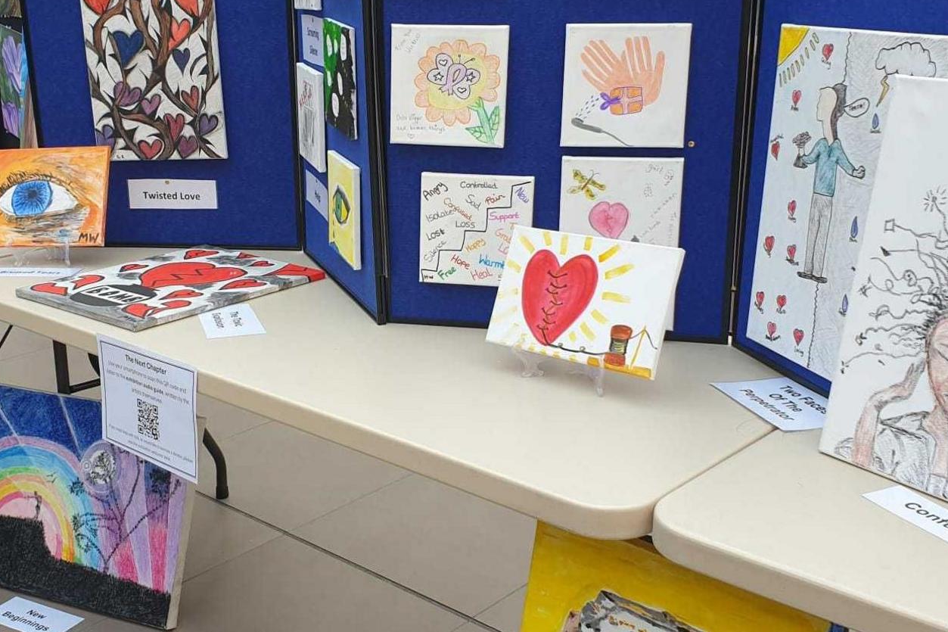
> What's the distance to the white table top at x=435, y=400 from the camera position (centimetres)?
182.0 centimetres
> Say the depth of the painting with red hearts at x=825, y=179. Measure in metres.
1.728 metres
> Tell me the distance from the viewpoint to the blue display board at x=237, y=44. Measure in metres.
2.512 metres
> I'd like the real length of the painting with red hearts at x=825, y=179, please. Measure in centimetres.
44.3 centimetres
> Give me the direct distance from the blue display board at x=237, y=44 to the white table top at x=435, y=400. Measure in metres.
0.969 metres
